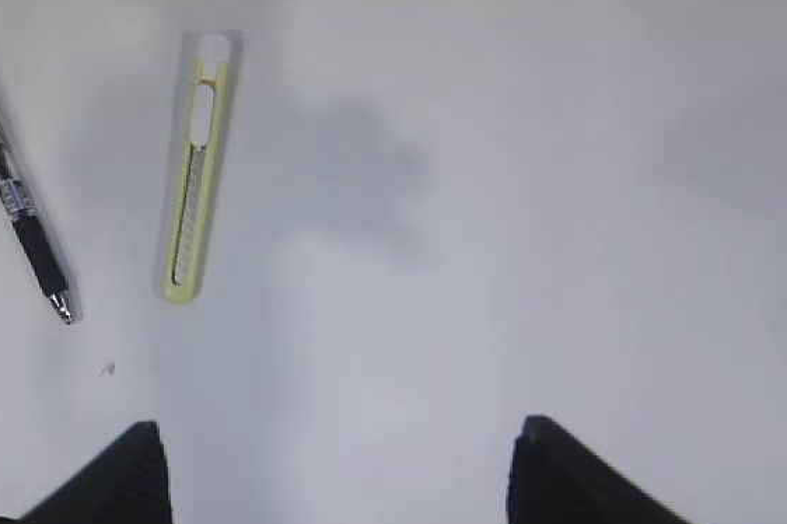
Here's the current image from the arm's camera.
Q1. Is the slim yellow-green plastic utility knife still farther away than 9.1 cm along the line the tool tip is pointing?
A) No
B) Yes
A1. B) Yes

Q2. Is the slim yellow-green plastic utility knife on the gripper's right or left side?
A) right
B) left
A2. B) left

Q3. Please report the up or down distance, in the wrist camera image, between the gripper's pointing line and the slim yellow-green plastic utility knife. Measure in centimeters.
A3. Up by 0.7 cm

